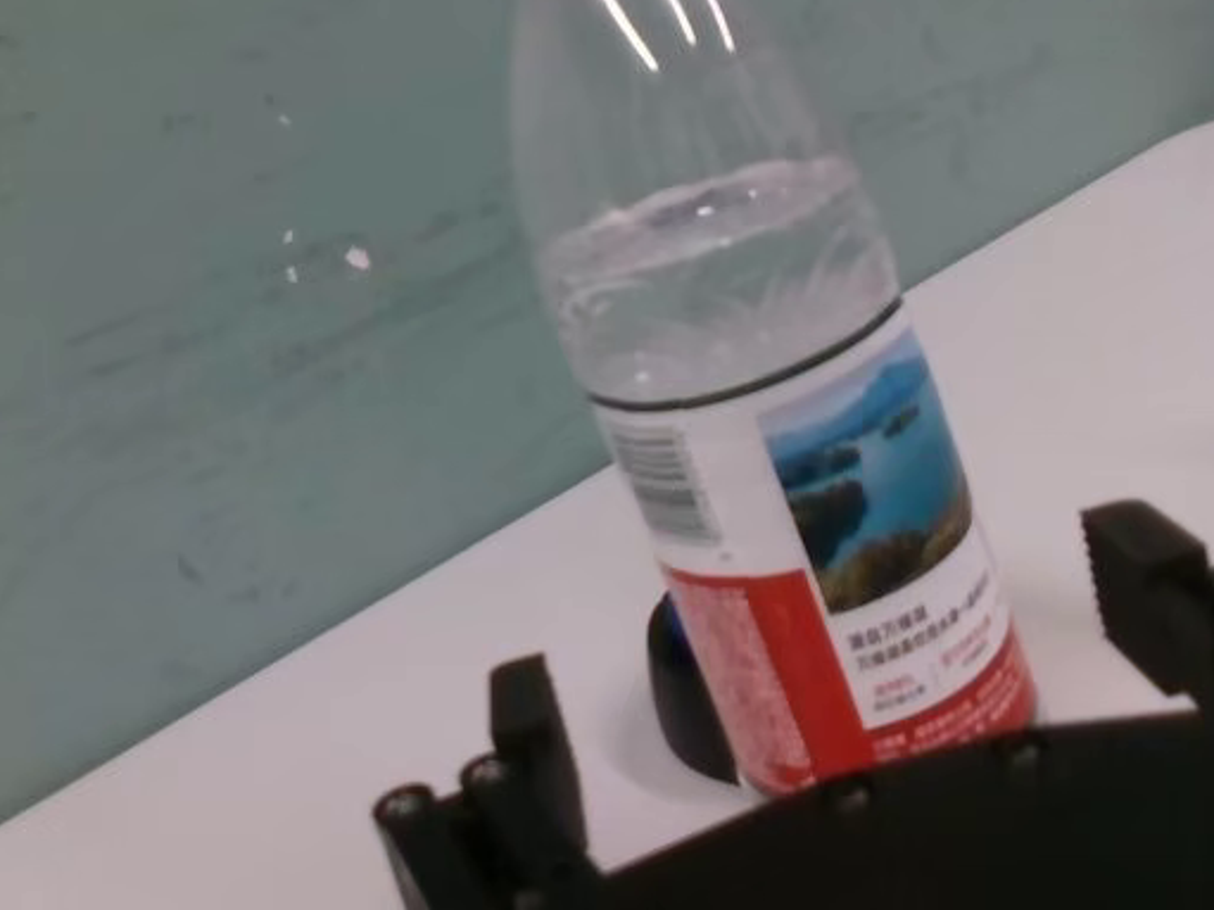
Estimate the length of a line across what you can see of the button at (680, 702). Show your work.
True size ≈ 4.3 cm
Endpoints: (648, 618), (709, 778)
Size in the image = √((709 − 648)² + (778 − 618)²) = 171 px
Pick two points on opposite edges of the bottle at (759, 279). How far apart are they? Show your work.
True size ≈ 6.1 cm
Endpoints: (568, 355), (881, 231)
Size in the image = √((881 − 568)² + (355 − 231)²) = 337 px
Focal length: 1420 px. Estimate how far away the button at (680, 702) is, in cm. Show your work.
Depth = focal length × true size / size in the image = 1420 × 4.3 / 171 = 35.7 cm
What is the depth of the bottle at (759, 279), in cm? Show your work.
Depth = focal length × true size / size in the image = 1420 × 6.1 / 337 = 25.7 cm
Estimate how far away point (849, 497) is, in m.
0.254
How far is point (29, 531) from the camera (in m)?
0.493
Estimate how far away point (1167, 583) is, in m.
0.184
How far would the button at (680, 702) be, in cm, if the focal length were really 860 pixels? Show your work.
Depth = focal length × true size / size in the image = 860 × 4.3 / 171 = 21.6 cm
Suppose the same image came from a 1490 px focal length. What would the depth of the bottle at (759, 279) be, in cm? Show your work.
Depth = focal length × true size / size in the image = 1490 × 6.1 / 337 = 27.0 cm
